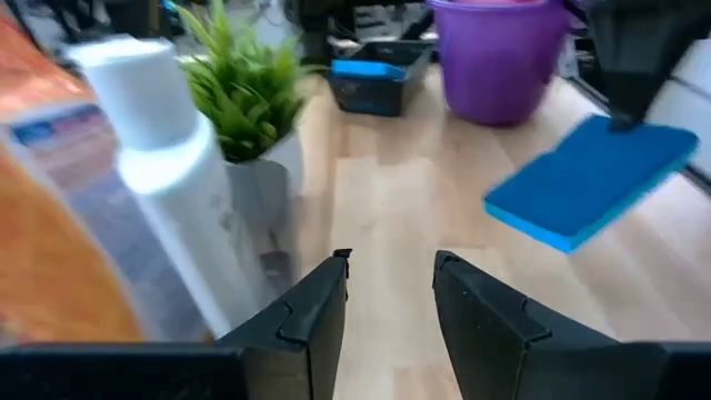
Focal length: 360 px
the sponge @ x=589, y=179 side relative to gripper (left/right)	right
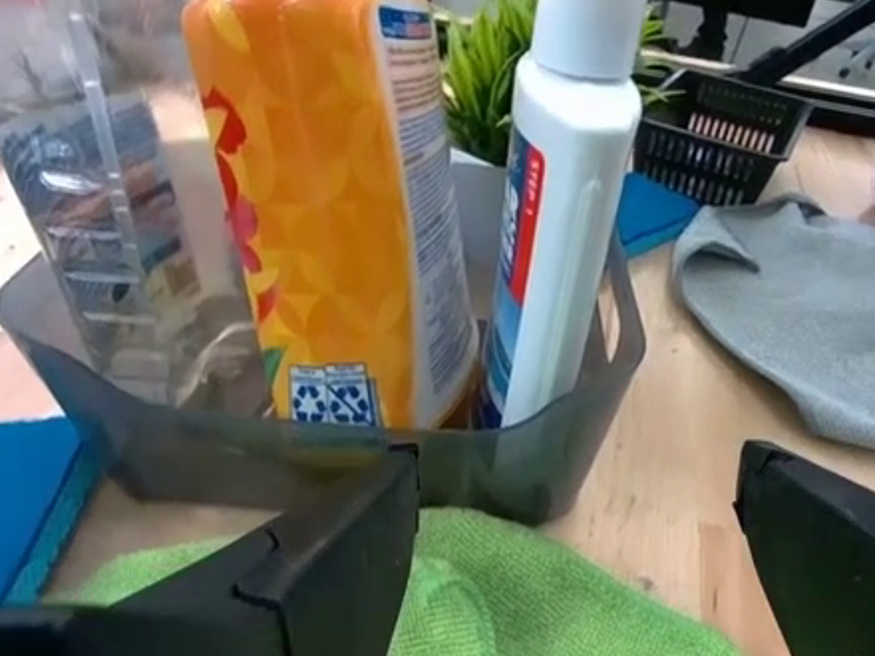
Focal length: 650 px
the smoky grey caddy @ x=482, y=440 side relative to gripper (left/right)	left
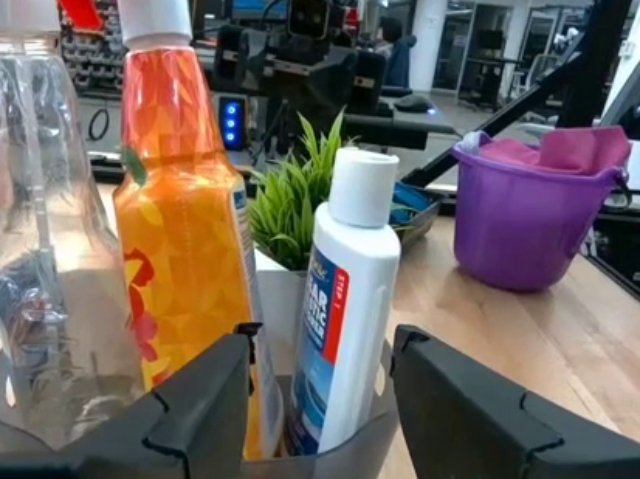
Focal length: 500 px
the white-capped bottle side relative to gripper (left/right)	right
